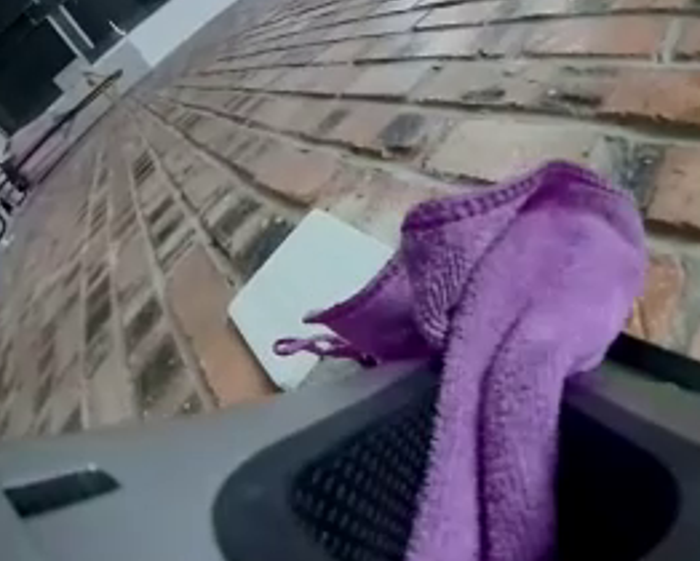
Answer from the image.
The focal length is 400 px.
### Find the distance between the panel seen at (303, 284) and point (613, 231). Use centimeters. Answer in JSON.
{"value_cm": 17.9}

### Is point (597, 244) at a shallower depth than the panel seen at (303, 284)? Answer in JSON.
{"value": true}

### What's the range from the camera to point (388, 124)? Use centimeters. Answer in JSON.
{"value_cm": 30.3}

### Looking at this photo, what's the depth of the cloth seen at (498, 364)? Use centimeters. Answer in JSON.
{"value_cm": 9.3}

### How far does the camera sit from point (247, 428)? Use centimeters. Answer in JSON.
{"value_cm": 8.0}

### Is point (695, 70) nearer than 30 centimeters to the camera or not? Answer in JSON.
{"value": true}

